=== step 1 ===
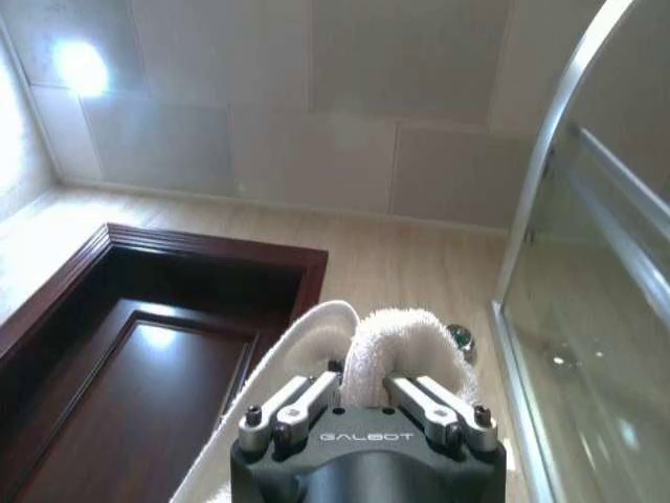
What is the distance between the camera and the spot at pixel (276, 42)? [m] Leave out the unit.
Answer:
1.14
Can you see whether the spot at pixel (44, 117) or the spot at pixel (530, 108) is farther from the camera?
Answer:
spot at pixel (44, 117)
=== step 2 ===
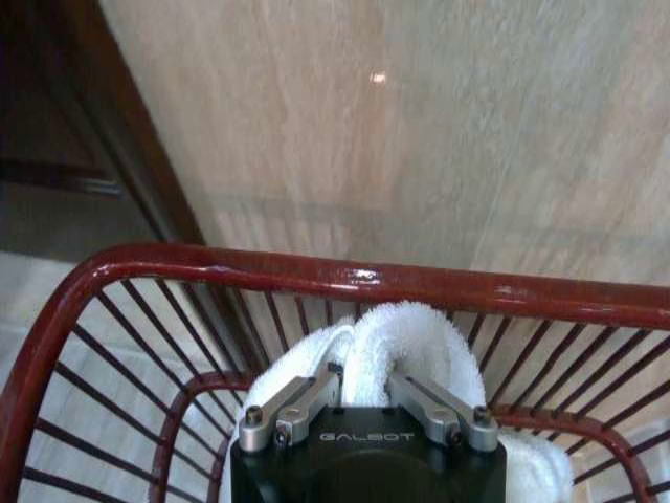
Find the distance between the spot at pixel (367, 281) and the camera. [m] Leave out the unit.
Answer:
0.20
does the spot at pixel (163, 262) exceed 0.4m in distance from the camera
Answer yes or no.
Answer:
No
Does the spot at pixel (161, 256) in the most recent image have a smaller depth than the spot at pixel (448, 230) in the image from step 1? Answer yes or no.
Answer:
Yes
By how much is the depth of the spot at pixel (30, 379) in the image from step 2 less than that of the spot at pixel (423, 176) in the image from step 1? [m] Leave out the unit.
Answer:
1.07
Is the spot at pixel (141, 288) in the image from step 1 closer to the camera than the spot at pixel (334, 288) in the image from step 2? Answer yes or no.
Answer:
No
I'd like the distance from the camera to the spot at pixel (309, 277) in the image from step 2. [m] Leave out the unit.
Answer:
0.21
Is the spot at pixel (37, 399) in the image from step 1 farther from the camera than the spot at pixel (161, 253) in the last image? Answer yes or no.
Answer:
Yes
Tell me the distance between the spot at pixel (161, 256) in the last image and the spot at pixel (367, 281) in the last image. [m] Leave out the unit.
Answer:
0.13
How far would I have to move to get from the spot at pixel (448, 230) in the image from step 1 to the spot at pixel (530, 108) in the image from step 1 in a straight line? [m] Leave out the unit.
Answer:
0.41
